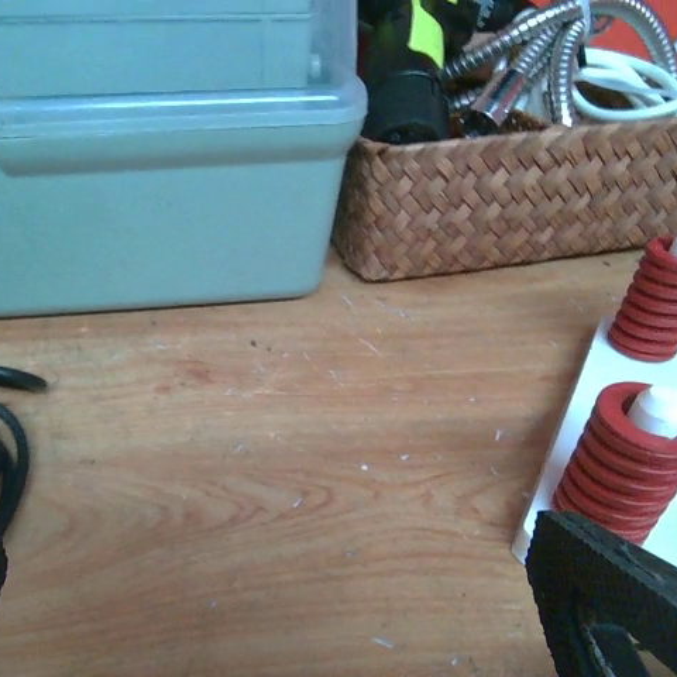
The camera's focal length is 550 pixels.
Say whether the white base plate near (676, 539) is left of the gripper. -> No
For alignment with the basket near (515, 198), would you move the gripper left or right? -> Right
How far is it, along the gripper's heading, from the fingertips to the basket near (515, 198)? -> 9.8 inches
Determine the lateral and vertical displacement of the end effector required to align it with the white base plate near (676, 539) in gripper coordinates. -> 5.5 inches to the right, 2.6 inches down
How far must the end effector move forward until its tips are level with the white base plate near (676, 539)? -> 2.7 inches
